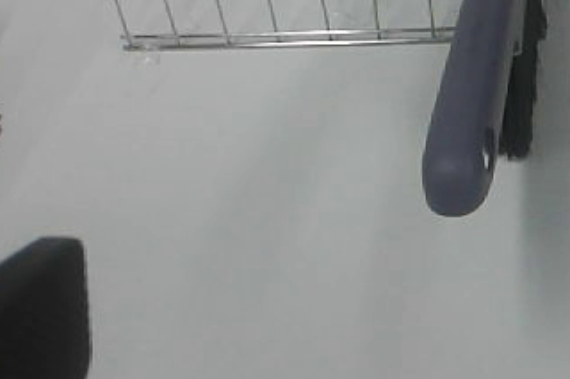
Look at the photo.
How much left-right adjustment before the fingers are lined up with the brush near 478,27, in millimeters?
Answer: Right by 42 millimeters.
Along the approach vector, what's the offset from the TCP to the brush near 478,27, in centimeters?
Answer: 30 centimeters.
